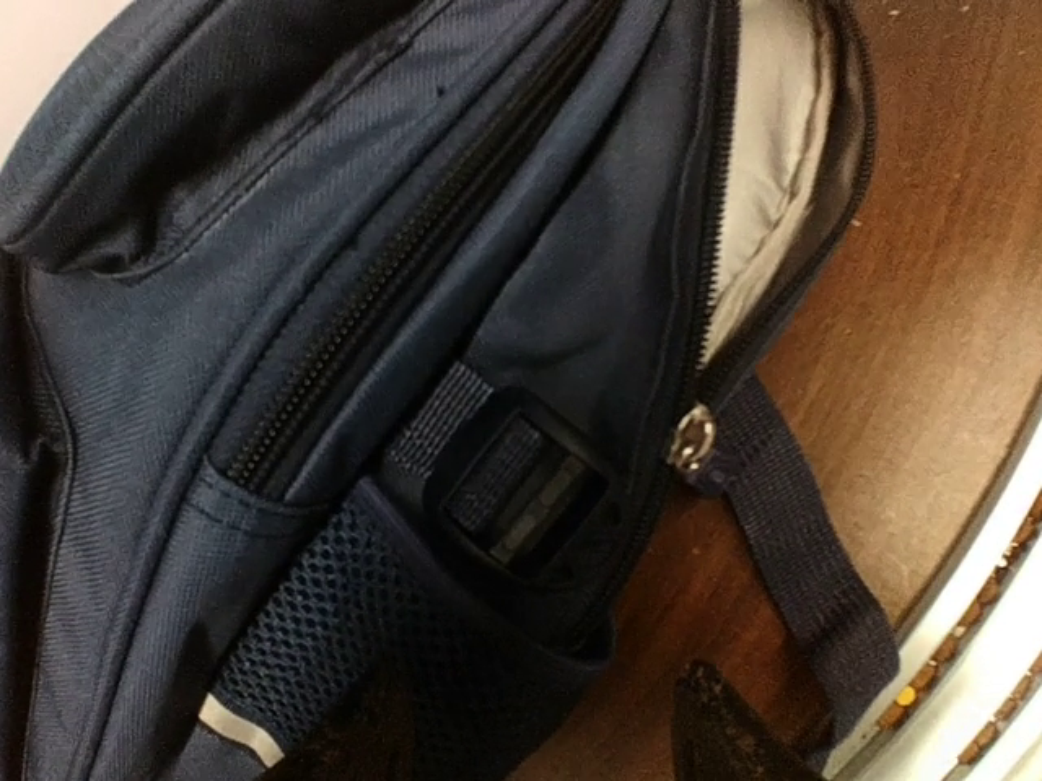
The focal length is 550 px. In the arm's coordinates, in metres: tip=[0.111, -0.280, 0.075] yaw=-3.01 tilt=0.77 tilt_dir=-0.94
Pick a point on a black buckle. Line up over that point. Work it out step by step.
Black buckle: pixel (515, 484)
Where the gripper would land: (554, 681)
Gap right in the picture: about -0.005 m
Gap up in the picture: about 0.039 m
Picture right, in the arm's axes = (cos(yaw), sin(yaw)) = (cos(-3.01), sin(-3.01)) = (-0.991, -0.131)
Picture up, in the arm's axes = (-sin(yaw), cos(yaw)) = (0.131, -0.991)
Move = gap right * picture right + gap up * picture up = -0.005 * (-0.991, -0.131) + 0.039 * (0.131, -0.991) = (0.010, -0.038) m
New position = tip + move = (0.111, -0.280) + (0.010, -0.038) = (0.121, -0.318) m
Length of the move = sqrt(0.010^2 + (-0.038)^2) = 0.039 m
Already lined up (within 0.02 m)? 0.039 >= 0.02, so no
